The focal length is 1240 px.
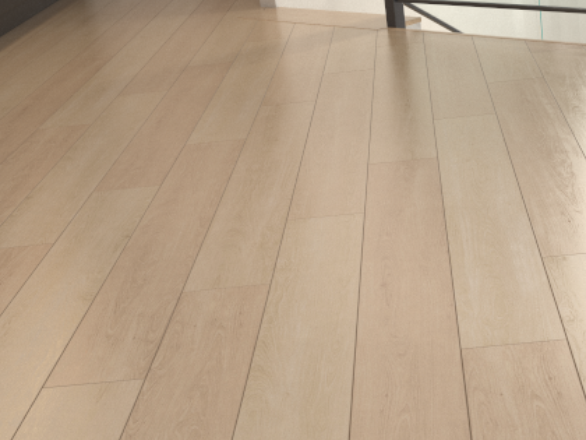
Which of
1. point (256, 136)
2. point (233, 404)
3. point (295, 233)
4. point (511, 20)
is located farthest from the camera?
point (511, 20)

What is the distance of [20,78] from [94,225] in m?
2.02

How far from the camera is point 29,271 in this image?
275 centimetres

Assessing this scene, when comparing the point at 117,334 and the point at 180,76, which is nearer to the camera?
the point at 117,334

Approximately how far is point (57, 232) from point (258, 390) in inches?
42.3

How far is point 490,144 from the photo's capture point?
3205 millimetres

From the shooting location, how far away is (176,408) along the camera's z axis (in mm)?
2042

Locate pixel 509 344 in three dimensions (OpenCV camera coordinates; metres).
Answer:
(0.37, 0.21, 2.09)

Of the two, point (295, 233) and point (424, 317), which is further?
point (295, 233)

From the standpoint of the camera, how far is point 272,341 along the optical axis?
223cm

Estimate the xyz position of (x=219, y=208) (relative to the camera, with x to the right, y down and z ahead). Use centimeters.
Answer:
(-17, -3, 299)

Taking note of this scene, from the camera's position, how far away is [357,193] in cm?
296

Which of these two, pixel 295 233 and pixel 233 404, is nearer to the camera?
pixel 233 404

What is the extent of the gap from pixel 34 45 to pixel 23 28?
0.55m

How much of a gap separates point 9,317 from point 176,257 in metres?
0.38

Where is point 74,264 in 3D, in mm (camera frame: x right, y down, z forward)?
(-474, 95, 2753)

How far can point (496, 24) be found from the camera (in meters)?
5.32

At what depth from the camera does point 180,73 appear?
4.57 m

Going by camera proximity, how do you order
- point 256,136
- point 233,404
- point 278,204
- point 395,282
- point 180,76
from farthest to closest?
point 180,76 → point 256,136 → point 278,204 → point 395,282 → point 233,404

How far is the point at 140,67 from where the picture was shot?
4761mm

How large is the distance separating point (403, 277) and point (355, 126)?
3.87ft

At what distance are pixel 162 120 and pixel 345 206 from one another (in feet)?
3.87

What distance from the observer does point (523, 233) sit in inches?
101
